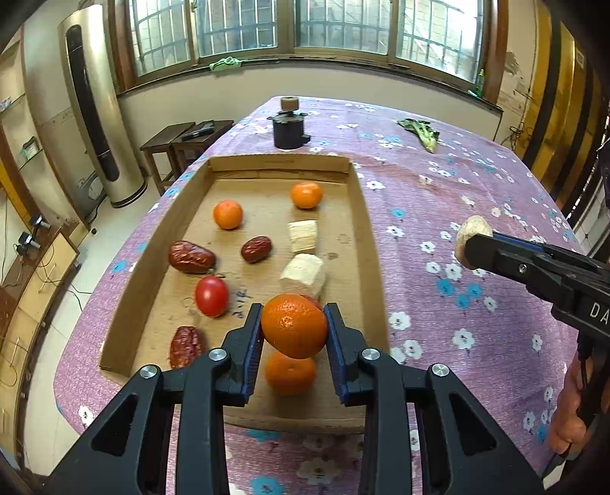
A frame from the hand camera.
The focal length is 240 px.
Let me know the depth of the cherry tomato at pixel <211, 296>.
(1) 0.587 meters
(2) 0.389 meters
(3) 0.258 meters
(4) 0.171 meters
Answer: 4
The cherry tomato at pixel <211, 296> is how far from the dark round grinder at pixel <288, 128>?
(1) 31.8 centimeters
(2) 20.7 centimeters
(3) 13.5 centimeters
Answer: 1
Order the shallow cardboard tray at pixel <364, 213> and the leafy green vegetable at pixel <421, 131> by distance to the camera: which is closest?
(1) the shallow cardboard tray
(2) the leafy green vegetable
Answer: 1
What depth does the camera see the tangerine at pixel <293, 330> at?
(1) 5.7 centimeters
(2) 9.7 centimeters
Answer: 2
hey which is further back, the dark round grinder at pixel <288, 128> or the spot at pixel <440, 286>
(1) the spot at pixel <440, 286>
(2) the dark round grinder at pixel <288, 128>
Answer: 2
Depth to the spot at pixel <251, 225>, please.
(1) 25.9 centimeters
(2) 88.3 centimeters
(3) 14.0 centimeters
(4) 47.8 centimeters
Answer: 1
